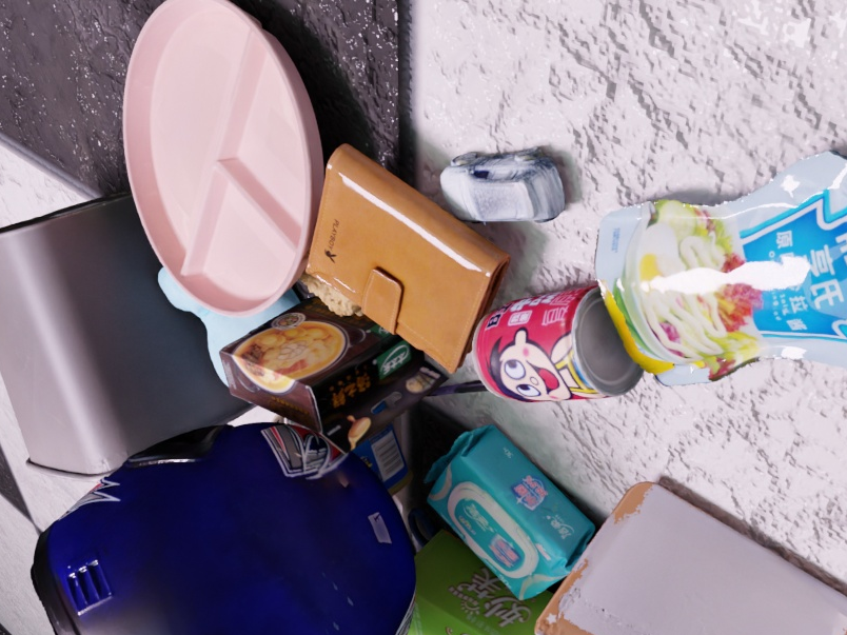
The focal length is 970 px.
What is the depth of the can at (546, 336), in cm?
59.0
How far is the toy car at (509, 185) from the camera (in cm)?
57.8
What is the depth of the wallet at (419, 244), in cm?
63.0
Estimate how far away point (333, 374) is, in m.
0.696
